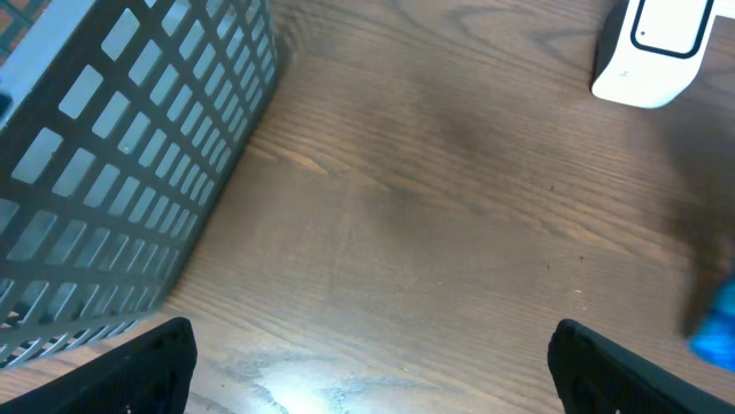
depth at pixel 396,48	18.3 inches.
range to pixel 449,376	14.5 inches.
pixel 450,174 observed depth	16.6 inches.
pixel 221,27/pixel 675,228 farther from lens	Pixel 675,228.
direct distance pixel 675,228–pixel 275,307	17.5 inches.
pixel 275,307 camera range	15.1 inches.
